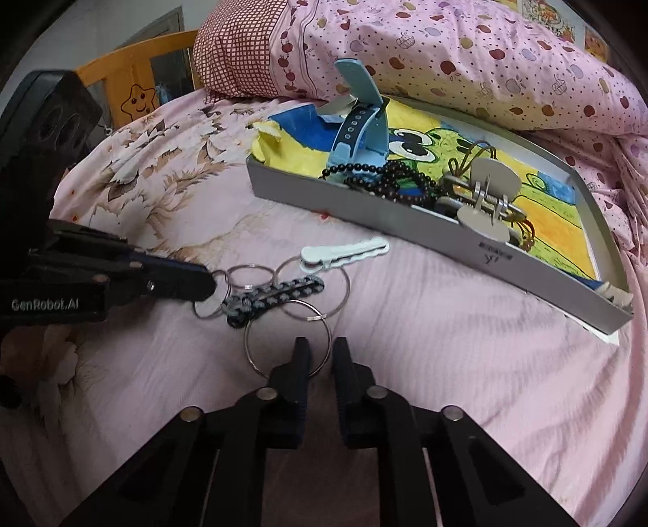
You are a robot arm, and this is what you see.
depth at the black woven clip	5in.
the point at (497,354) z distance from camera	4in.
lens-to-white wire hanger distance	Can't see any white wire hanger.
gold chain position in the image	Can't see any gold chain.
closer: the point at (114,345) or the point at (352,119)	The point at (114,345).
